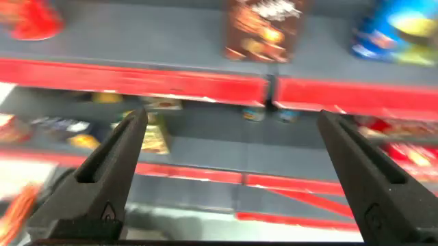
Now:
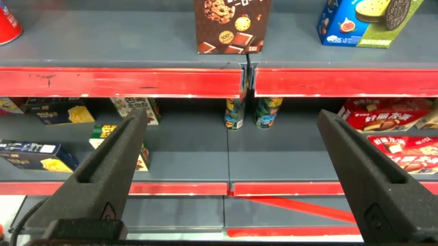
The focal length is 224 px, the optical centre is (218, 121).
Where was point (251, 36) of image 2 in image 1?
[282, 49]
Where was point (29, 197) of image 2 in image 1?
[61, 164]
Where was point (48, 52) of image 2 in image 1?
[85, 50]
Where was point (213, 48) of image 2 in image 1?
[243, 56]
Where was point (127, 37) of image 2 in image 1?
[159, 37]
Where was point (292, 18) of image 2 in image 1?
[327, 25]
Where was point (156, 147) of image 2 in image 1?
[177, 133]
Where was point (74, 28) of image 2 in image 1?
[109, 24]
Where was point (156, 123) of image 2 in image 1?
[178, 108]
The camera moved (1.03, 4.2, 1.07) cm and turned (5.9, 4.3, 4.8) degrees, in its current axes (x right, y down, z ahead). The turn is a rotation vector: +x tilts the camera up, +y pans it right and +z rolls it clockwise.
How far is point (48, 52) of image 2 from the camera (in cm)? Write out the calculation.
Match in image 1: (85, 50)
Lens distortion: small
Without the rotation = (85, 50) rotated by (-5.9, -4.3, -4.8) degrees = (60, 84)
Disparity in y = 84 - 52 = 32 px
Pixels from centre = 84 - 121 = -37 px
Depth = (focal length * move down - pixels from centre * move ahead) / disparity = (224 * 4.2 - (-37) * 1.07) / 32 = (940.8 - (-39.59)) / 32 = 980.39 / 32 = 30.6 cm
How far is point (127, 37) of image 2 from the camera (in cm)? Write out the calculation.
Match in image 1: (159, 37)
Lens distortion: small
Without the rotation = (159, 37) rotated by (-5.9, -4.3, -4.8) degrees = (137, 67)
Disparity in y = 67 - 37 = 30 px
Pixels from centre = 67 - 121 = -54 px
Depth = (focal length * move down - pixels from centre * move ahead) / disparity = (224 * 4.2 - (-54) * 1.07) / 30 = (940.8 - (-57.78)) / 30 = 998.58 / 30 = 33.3 cm
